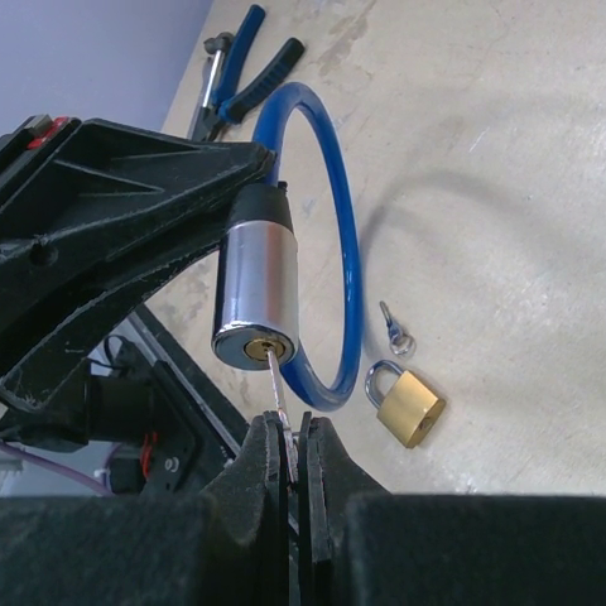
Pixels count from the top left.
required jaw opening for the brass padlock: 36 millimetres.
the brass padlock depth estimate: 328 millimetres.
